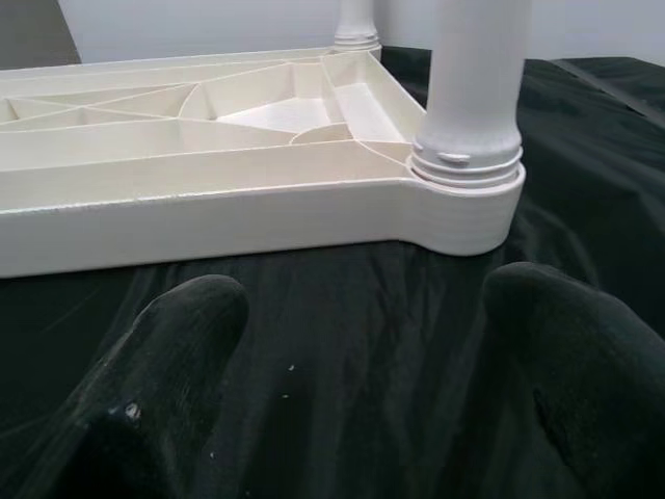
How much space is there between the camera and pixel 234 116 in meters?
0.376

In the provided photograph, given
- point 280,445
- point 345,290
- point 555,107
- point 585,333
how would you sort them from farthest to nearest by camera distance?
1. point 555,107
2. point 345,290
3. point 280,445
4. point 585,333

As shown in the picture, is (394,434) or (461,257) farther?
(461,257)

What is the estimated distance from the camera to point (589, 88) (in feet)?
1.285

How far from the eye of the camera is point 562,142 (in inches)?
11.50

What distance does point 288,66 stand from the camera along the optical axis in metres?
0.390

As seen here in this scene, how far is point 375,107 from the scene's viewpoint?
1.197 ft

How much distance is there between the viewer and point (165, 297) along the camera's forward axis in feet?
0.267

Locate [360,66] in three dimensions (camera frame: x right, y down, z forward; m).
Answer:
(0.028, -0.177, 0.422)

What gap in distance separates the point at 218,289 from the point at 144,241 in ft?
0.403

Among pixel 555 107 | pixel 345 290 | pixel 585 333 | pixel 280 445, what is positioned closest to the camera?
pixel 585 333

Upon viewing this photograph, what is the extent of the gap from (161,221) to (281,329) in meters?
0.073

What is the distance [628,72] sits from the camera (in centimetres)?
42.5

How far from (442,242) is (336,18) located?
0.407m

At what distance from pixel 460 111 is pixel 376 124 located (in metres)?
0.170

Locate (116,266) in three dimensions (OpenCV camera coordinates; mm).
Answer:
(-103, 12, 201)

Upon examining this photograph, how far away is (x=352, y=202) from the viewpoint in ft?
0.628

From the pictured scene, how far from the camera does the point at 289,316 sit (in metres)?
0.171

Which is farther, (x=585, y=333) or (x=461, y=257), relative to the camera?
(x=461, y=257)

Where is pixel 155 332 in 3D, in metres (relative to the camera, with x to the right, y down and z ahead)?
(-0.029, 0.015, 0.069)

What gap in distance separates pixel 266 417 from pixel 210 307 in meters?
0.071

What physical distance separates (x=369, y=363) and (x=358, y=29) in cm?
45.3

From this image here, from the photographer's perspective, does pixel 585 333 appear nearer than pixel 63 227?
Yes
